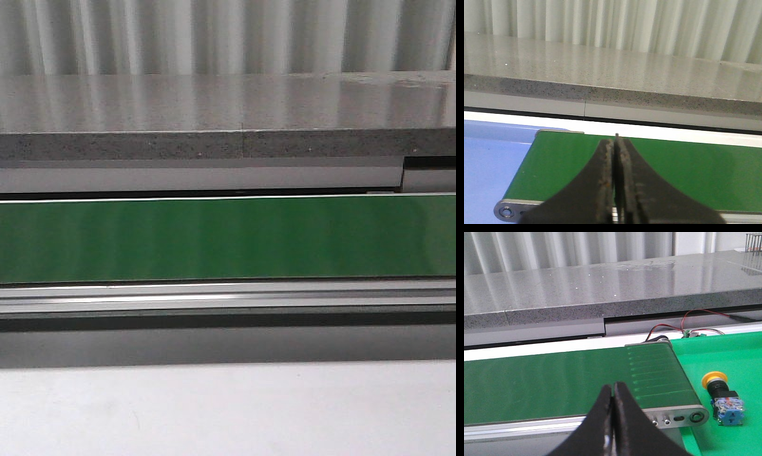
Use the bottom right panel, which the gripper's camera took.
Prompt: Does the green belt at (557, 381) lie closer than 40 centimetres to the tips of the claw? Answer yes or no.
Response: Yes

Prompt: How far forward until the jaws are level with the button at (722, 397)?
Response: 17.1 centimetres

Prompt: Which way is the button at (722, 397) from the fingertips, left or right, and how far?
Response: 14.8 centimetres to the right

